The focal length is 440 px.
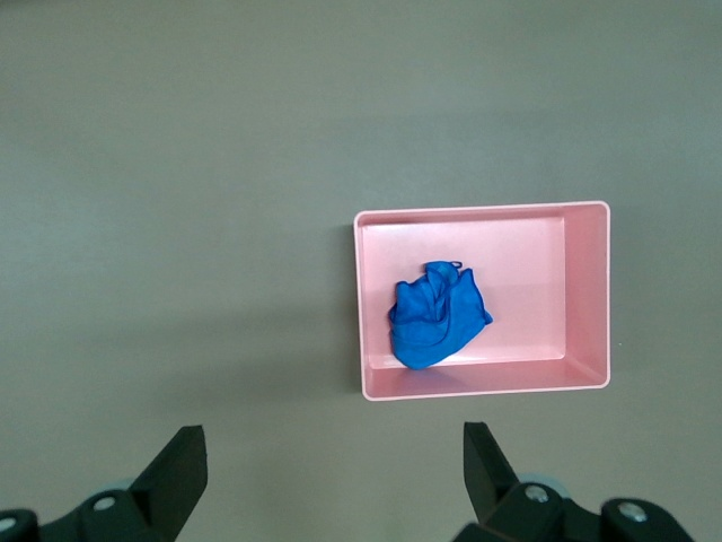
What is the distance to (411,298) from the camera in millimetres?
620

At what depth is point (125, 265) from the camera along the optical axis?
0.64 meters

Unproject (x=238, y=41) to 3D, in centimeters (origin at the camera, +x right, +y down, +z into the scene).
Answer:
(-17.6, -32.6, 60.9)

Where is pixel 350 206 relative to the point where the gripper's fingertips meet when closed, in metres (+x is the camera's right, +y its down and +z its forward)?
(-0.009, -0.156, 0.469)

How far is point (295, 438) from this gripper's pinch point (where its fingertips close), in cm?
54.5

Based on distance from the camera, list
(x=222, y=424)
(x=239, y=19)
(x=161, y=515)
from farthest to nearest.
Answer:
(x=222, y=424)
(x=239, y=19)
(x=161, y=515)

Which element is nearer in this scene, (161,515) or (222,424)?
(161,515)

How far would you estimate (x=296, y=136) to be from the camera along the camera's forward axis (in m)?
0.62

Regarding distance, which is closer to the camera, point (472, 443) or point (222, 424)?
point (472, 443)

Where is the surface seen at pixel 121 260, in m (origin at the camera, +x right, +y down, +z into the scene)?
(-0.356, -0.018, 0.638)

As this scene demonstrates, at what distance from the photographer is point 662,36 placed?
24.13 inches

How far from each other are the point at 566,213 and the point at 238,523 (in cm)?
68.3

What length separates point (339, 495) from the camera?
67.3 cm

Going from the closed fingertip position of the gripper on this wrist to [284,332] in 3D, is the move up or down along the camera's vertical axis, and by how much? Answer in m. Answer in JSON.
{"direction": "down", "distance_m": 0.029}

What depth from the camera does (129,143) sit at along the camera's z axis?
0.62m

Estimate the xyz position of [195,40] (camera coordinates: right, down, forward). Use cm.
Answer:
(-23.7, -32.7, 60.9)

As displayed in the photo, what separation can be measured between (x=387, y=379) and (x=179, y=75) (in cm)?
52.3

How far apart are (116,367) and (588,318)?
0.69 meters

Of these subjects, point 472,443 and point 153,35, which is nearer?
point 472,443

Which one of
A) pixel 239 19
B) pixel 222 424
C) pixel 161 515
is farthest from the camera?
pixel 222 424

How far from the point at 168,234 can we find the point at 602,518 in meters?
0.64

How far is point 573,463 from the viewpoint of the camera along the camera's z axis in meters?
0.67

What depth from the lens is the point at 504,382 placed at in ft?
1.97

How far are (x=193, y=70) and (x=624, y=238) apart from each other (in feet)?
2.19

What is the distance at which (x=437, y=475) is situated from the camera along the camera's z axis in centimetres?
67.1

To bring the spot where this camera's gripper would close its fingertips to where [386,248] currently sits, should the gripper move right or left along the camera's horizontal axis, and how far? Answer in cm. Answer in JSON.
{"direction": "right", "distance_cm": 4.4}

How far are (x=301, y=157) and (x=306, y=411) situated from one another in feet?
1.24
